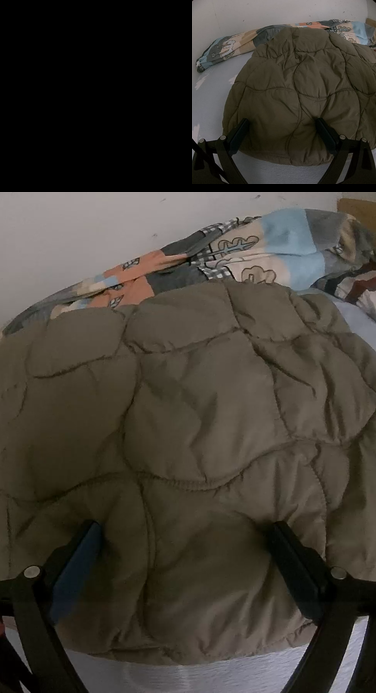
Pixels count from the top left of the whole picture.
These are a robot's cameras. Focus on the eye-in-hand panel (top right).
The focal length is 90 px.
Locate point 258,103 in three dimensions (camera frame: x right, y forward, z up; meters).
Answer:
(-0.037, 0.124, -0.017)

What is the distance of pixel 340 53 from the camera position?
0.137m

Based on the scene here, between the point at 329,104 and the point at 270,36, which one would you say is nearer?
the point at 329,104

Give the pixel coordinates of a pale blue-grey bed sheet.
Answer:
[205,102]

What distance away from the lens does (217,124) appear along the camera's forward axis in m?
0.194

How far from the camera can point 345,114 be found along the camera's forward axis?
3.72 inches

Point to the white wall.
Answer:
(255,14)

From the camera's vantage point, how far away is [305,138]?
0.096 m

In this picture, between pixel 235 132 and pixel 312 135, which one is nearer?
pixel 235 132

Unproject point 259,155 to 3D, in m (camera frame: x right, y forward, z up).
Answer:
(-0.034, 0.095, -0.088)

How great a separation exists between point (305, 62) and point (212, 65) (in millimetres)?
754

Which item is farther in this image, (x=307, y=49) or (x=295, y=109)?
(x=307, y=49)

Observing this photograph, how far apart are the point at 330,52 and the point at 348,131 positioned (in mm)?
142

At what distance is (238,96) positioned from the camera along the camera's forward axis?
0.140m

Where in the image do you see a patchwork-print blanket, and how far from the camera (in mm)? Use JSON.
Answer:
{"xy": [226, 47], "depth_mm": 482}

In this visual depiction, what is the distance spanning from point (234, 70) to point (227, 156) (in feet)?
1.399

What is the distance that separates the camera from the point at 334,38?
156mm

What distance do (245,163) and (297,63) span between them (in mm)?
230

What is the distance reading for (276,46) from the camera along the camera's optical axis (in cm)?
18.7

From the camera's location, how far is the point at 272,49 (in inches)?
7.63
